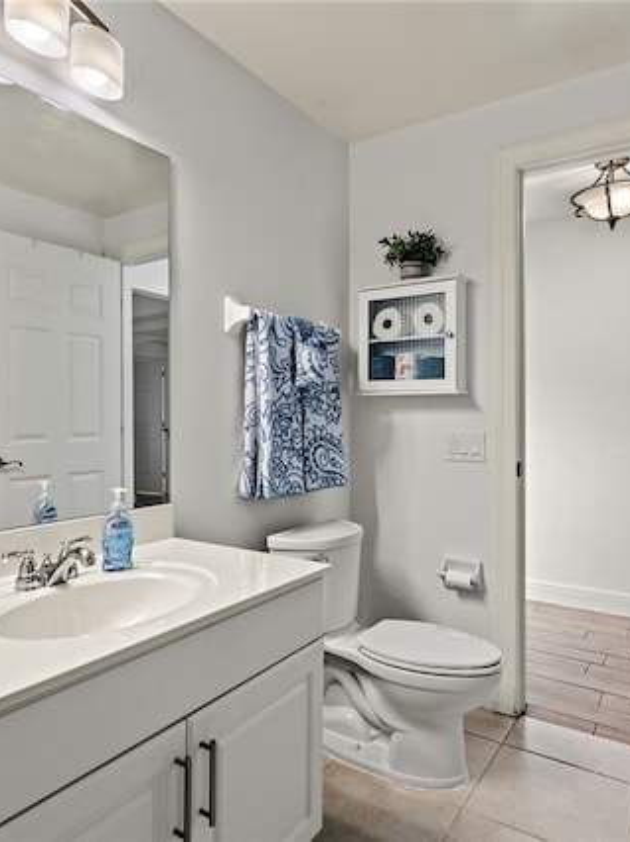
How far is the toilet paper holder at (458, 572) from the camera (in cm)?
242.0
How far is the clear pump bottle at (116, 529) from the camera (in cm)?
147.0
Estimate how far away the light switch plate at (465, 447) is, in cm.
245.9
